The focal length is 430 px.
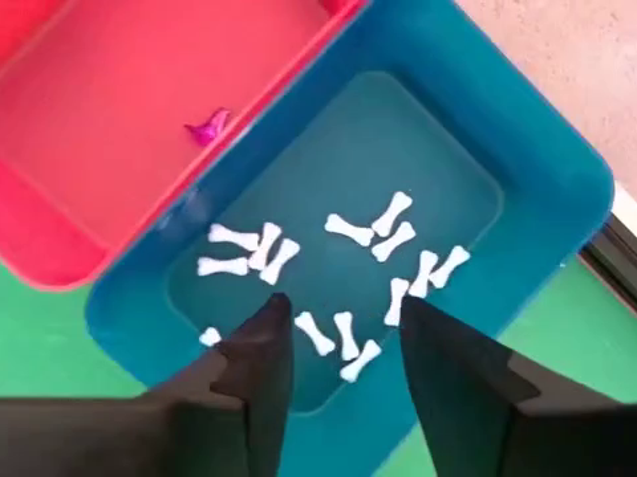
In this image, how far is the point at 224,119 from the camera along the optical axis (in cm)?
22.1

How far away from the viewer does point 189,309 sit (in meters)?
0.221

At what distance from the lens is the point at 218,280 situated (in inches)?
8.69

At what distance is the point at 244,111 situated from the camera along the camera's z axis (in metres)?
0.157

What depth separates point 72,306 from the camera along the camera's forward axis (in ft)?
0.734

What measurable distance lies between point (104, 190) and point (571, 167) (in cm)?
21.4

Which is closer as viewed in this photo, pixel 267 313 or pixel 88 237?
pixel 267 313

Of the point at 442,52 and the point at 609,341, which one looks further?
the point at 609,341

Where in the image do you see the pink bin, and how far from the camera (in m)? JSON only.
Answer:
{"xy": [80, 92], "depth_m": 0.212}

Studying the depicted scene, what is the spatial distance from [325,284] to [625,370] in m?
0.174

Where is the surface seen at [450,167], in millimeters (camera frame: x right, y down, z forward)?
(67, -36, 221)

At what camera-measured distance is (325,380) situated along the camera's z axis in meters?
0.227

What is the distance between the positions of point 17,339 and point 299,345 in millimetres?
149

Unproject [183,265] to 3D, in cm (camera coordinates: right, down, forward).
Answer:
(-7.0, 1.4, 22.0)

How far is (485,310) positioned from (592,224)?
5.5 cm

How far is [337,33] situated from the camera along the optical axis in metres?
0.162

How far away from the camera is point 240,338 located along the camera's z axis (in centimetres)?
7.9

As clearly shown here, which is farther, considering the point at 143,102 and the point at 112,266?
the point at 143,102

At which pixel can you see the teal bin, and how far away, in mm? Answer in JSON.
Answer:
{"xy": [504, 199], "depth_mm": 225}
